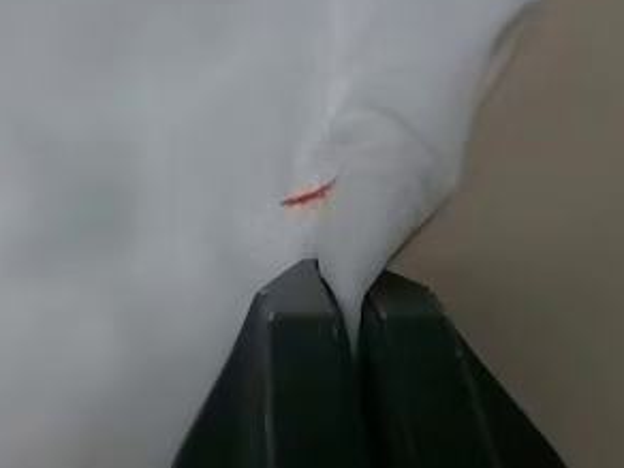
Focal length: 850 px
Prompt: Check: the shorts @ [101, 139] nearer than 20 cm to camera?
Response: yep

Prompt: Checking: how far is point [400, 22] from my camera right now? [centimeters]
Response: 10.5 cm

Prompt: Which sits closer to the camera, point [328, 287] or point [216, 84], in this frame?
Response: point [328, 287]

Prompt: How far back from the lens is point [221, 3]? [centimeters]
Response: 10.9 cm

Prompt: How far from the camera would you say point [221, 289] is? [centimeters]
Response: 10.0 cm

